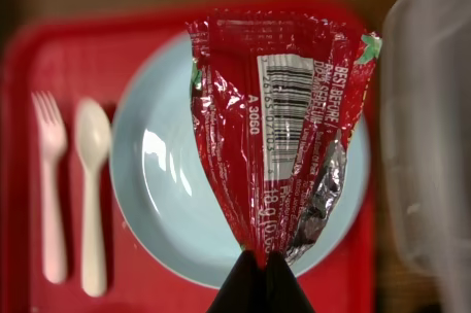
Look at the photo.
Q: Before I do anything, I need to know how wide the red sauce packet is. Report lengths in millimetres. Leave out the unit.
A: 51
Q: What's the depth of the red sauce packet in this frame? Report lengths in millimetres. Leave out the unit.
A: 103
